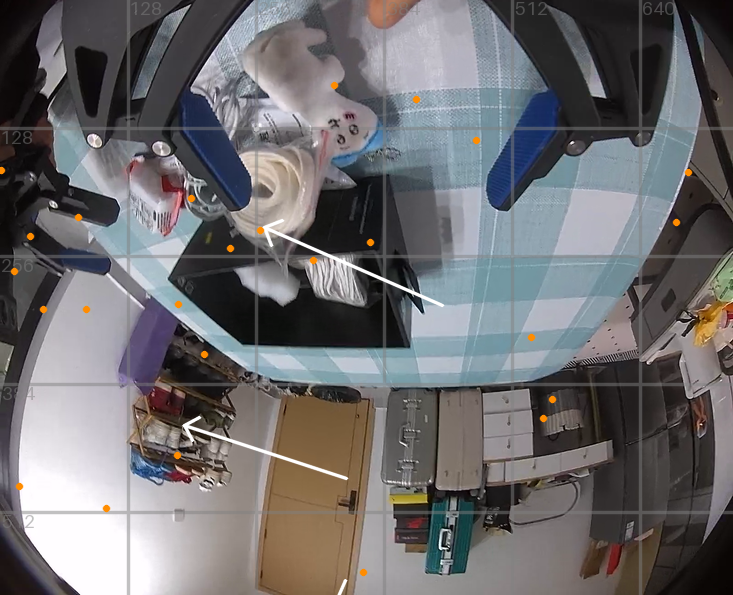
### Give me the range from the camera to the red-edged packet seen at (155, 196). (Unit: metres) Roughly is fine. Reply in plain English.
Somewhere near 0.16 meters.

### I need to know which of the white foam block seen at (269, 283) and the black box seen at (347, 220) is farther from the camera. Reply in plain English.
The white foam block lies farther out.

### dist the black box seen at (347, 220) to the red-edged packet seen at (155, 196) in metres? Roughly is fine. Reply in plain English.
My estimate is 0.15 meters.

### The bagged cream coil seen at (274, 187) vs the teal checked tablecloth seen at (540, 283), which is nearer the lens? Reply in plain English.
The bagged cream coil.

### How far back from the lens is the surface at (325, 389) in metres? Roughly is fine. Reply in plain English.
Depth: 1.31 meters.

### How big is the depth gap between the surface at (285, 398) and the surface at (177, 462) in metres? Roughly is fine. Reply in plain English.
By about 1.50 meters.

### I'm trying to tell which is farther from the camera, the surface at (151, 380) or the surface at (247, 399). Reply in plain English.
The surface at (247, 399).

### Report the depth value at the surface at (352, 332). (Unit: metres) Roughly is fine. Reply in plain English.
The surface at (352, 332) sits about 0.25 meters away.

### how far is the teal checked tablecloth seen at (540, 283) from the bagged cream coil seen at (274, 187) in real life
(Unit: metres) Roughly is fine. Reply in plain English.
approx 0.26 meters

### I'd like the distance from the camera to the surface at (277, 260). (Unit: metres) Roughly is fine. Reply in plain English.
Close to 0.15 meters.

